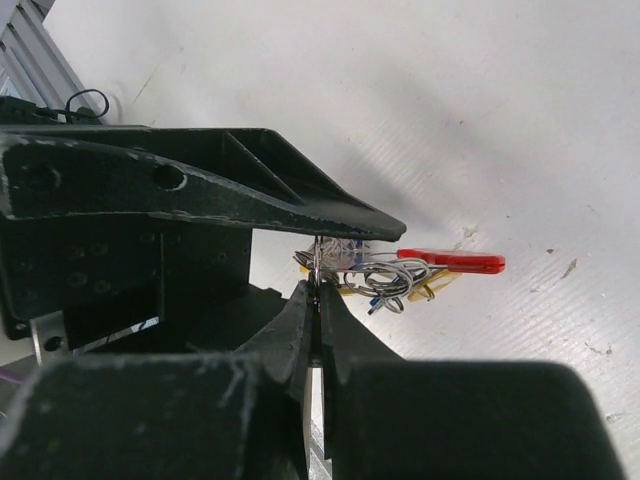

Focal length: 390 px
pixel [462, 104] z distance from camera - 28.8 cm
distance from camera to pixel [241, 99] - 37.1 cm
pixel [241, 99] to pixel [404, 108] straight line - 15.9 cm
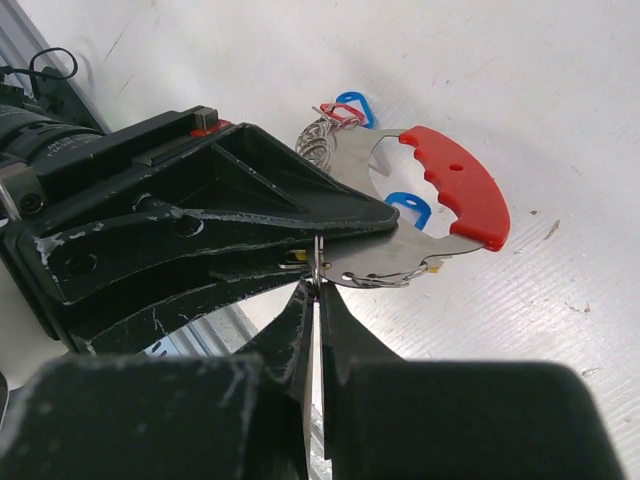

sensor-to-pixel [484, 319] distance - 28.0 cm
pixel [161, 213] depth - 12.4 cm
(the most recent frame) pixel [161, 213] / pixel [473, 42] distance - 25.6 cm
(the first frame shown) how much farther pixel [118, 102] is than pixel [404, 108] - 13.5 cm
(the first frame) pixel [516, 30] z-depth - 27.4 cm
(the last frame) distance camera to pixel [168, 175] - 14.1 cm
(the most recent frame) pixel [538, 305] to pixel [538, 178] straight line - 8.7 cm
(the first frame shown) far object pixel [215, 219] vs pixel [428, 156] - Pixel [428, 156]
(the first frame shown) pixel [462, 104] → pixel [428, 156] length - 4.4 cm
